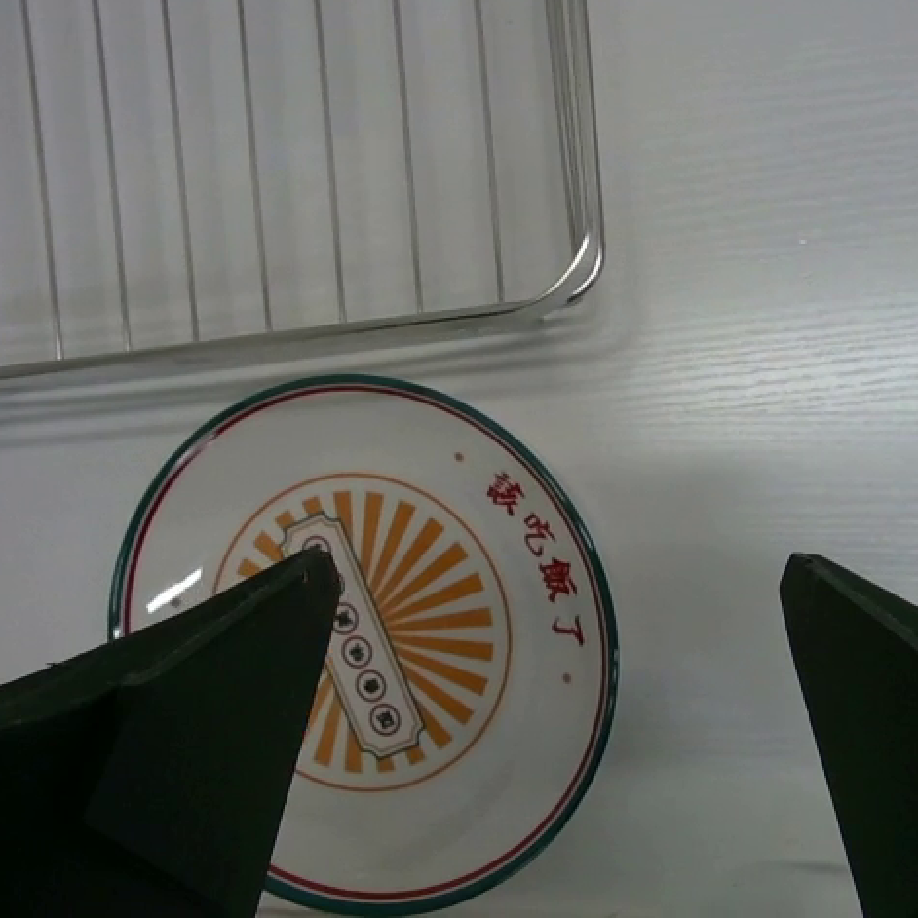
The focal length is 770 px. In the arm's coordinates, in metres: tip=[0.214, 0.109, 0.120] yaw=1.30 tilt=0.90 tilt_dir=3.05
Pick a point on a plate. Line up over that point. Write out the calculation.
Plate: at (462, 704)
Spot straight below the gripper: (633, 526)
Error right in the image ≈ -0.064 m
Error up in the image ≈ -0.068 m
Image right, in the arm's axes = (cos(yaw), sin(yaw)) = (cos(1.30), sin(1.30)) = (0.267, 0.964)
Image up, in the arm's axes = (-sin(yaw), cos(yaw)) = (-0.964, 0.267)
Move = error right · image right + error up · image up = -0.064 · (0.267, 0.964) + (-0.068) · (-0.964, 0.267) = (0.048, -0.080) m
Target = tip + move = (0.214, 0.109) + (0.048, -0.080) = (0.262, 0.029) m
Length of the move = √(0.048² + (-0.080)²) = 0.093 m
Already lined up (within 0.02 m)? 0.093 ≥ 0.02, so no
